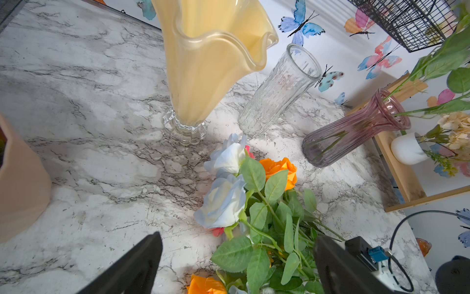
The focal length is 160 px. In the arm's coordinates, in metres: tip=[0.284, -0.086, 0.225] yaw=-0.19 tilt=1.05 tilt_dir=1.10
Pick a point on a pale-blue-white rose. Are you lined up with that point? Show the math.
Pale-blue-white rose: pixel (217, 213)
Where the gripper would land if lowered straight down: (179, 248)
Gap right in the picture: about 0.027 m
Gap up in the picture: about 0.036 m
Picture right, in the arm's axes = (cos(yaw), sin(yaw)) = (cos(-0.19), sin(-0.19)) = (0.982, -0.189)
Picture up, in the arm's axes = (-sin(yaw), cos(yaw)) = (0.189, 0.982)
Move = gap right * picture right + gap up * picture up = 0.027 * (0.982, -0.189) + 0.036 * (0.189, 0.982) = (0.033, 0.030) m
Goal = tip + move = (0.284, -0.086) + (0.033, 0.030) = (0.317, -0.056) m
Distance to move = sqrt(0.033^2 + 0.030^2) = 0.045 m
Lined up (within 0.02 m)? 0.045 >= 0.02, so no
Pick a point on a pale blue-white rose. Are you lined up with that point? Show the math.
Pale blue-white rose: pixel (227, 157)
Where the gripper would land if lowered straight down: (179, 248)
Gap right in the picture: about 0.039 m
Gap up in the picture: about 0.114 m
Picture right, in the arm's axes = (cos(yaw), sin(yaw)) = (cos(-0.19), sin(-0.19)) = (0.982, -0.189)
Picture up, in the arm's axes = (-sin(yaw), cos(yaw)) = (0.189, 0.982)
Move = gap right * picture right + gap up * picture up = 0.039 * (0.982, -0.189) + 0.114 * (0.189, 0.982) = (0.060, 0.105) m
Goal = tip + move = (0.284, -0.086) + (0.060, 0.105) = (0.344, 0.019) m
Distance to move = sqrt(0.060^2 + 0.105^2) = 0.121 m
Lined up (within 0.02 m)? 0.121 >= 0.02, so no
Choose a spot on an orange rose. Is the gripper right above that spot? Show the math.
Orange rose: pixel (203, 285)
Where the gripper would land if lowered straight down: (179, 248)
Gap right in the picture: about 0.031 m
Gap up in the picture: about -0.040 m
Picture right, in the arm's axes = (cos(yaw), sin(yaw)) = (cos(-0.19), sin(-0.19)) = (0.982, -0.189)
Picture up, in the arm's axes = (-sin(yaw), cos(yaw)) = (0.189, 0.982)
Move = gap right * picture right + gap up * picture up = 0.031 * (0.982, -0.189) + (-0.040) * (0.189, 0.982) = (0.023, -0.045) m
Goal = tip + move = (0.284, -0.086) + (0.023, -0.045) = (0.307, -0.131) m
Distance to move = sqrt(0.023^2 + (-0.045)^2) = 0.051 m
Lined up (within 0.02 m)? 0.051 >= 0.02, so no
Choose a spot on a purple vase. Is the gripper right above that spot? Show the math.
Purple vase: pixel (328, 143)
Where the gripper would land if lowered straight down: (179, 248)
Gap right in the picture: about 0.313 m
Gap up in the picture: about 0.215 m
Picture right, in the arm's axes = (cos(yaw), sin(yaw)) = (cos(-0.19), sin(-0.19)) = (0.982, -0.189)
Picture up, in the arm's axes = (-sin(yaw), cos(yaw)) = (0.189, 0.982)
Move = gap right * picture right + gap up * picture up = 0.313 * (0.982, -0.189) + 0.215 * (0.189, 0.982) = (0.348, 0.152) m
Goal = tip + move = (0.284, -0.086) + (0.348, 0.152) = (0.632, 0.066) m
Distance to move = sqrt(0.348^2 + 0.152^2) = 0.380 m
Lined up (within 0.02 m)? 0.380 >= 0.02, so no
